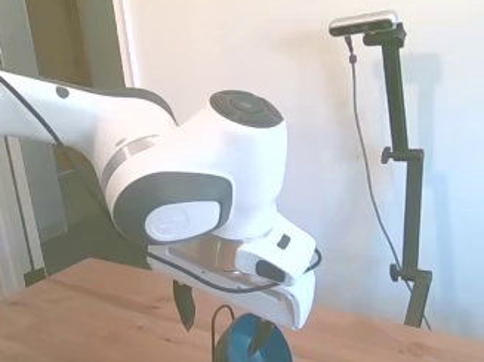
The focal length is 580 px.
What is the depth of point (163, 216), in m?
0.510
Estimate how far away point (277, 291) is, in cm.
62.1
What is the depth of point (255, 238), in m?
0.579
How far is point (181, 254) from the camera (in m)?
0.667
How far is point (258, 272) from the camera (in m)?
0.592
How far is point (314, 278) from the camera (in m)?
0.622
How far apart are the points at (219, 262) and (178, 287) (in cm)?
12.7
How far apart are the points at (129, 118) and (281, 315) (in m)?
0.271
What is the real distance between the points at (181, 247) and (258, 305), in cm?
10.7
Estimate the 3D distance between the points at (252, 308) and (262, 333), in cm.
4.6
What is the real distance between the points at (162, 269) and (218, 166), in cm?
22.0
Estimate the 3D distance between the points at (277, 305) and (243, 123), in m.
0.227
